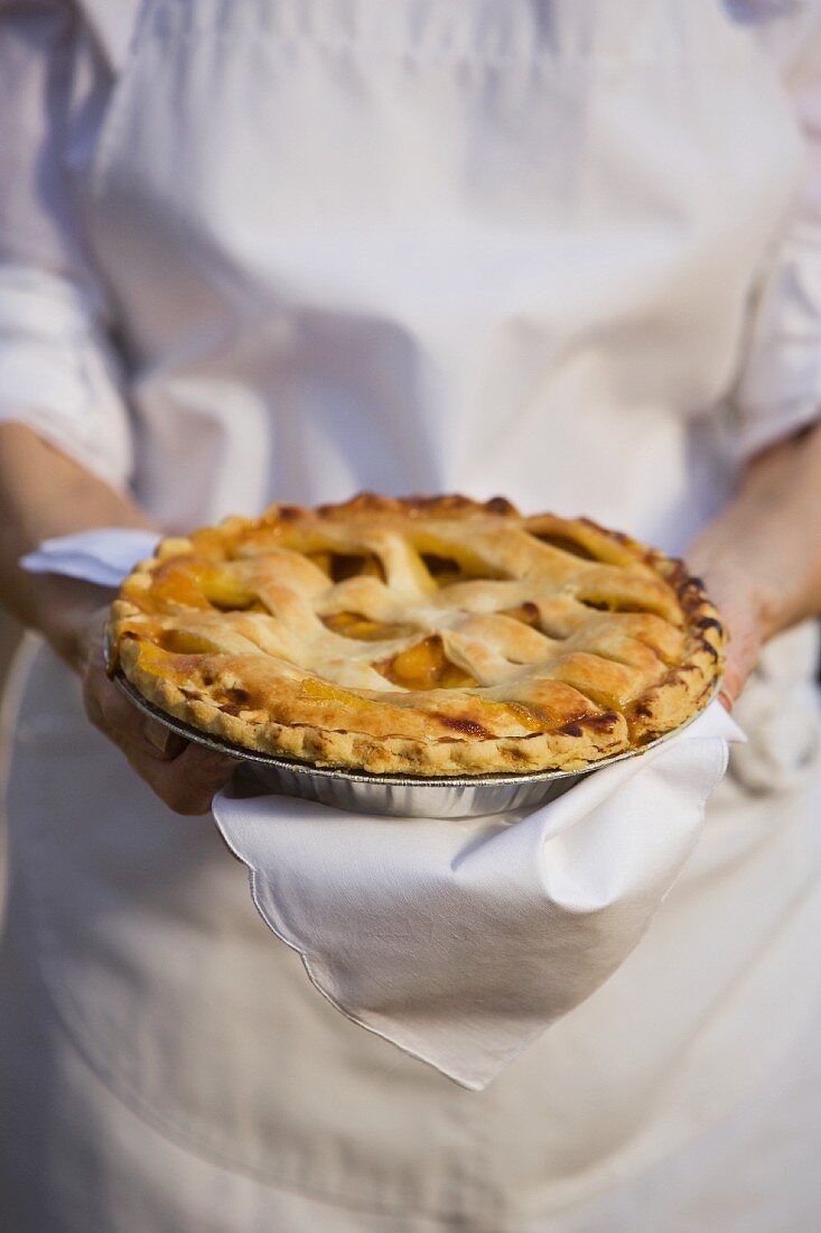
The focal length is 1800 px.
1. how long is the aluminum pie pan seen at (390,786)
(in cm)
Somewhere around 20.7 centimeters.
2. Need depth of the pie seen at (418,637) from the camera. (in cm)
72.9 centimeters.
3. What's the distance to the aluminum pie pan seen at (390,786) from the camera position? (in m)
Estimated at 0.643 meters.
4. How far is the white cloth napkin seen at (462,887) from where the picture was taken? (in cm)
Roughly 64.2 centimeters from the viewpoint.
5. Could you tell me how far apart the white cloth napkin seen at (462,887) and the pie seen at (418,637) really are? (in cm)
Estimated: 12.5 centimeters.
